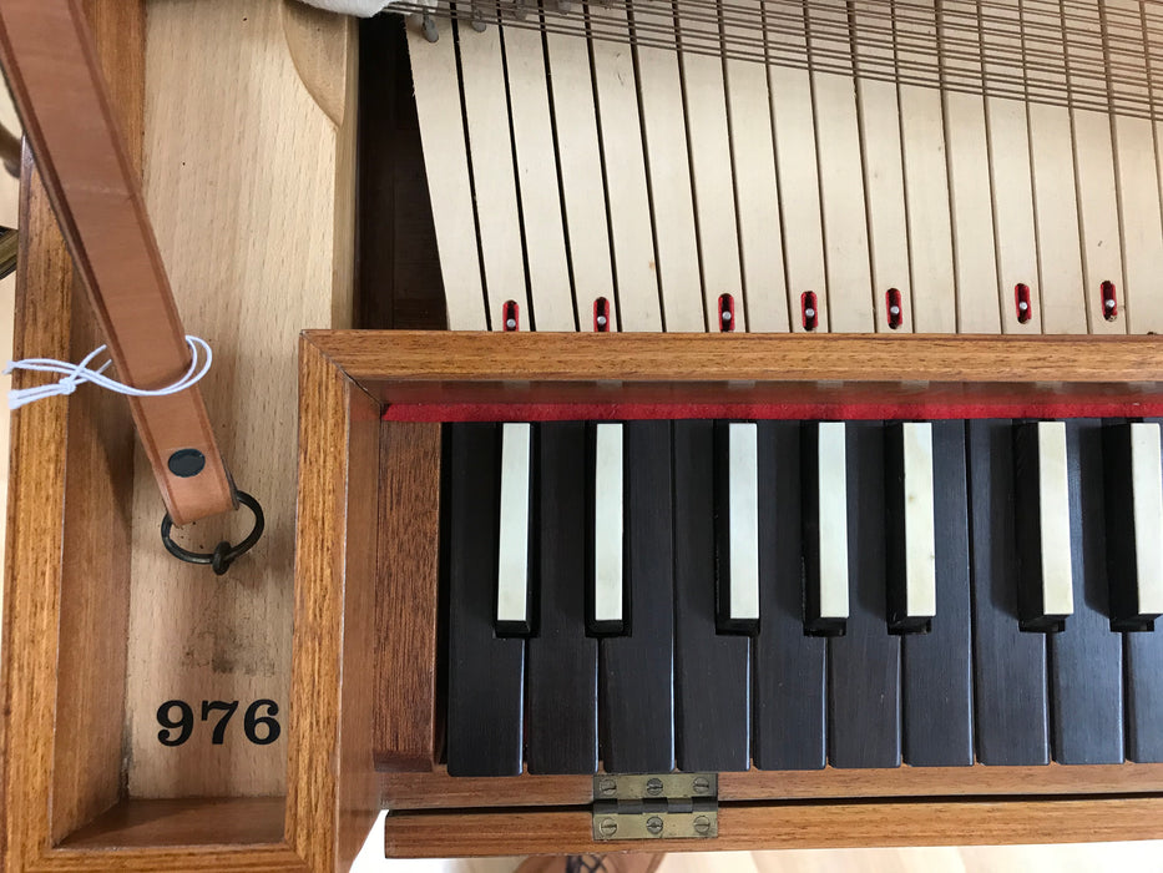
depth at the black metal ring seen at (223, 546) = 38.4 cm.
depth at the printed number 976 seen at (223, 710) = 39.0 cm.
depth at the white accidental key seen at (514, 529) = 40.0 cm.
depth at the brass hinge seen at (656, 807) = 41.8 cm.
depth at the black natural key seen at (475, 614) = 40.7 cm.
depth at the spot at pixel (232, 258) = 39.6 cm.
